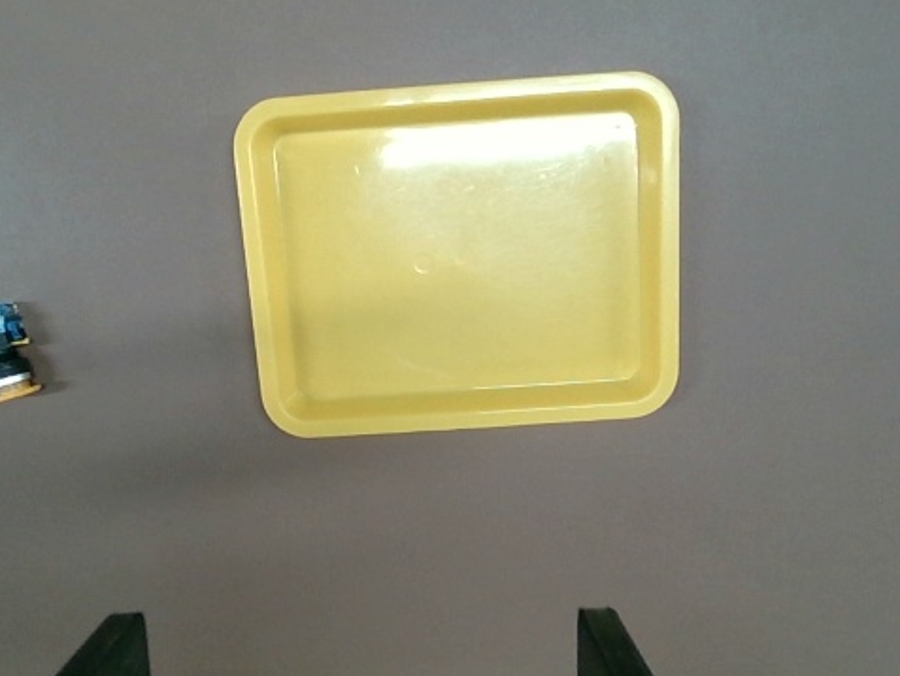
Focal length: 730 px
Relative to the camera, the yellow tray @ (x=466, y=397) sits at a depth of 0.604 meters.
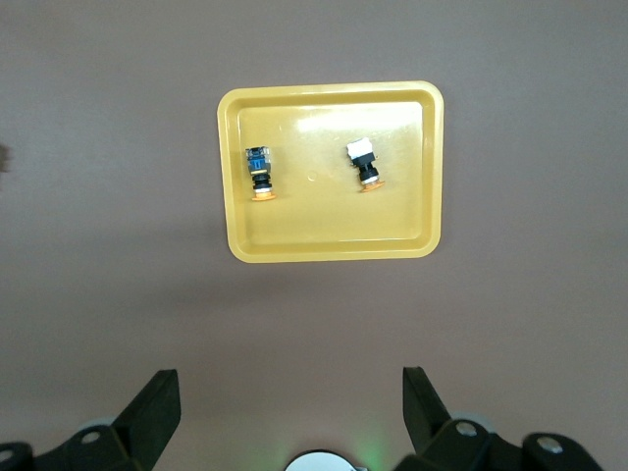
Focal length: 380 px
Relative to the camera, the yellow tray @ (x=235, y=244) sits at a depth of 0.599 meters.
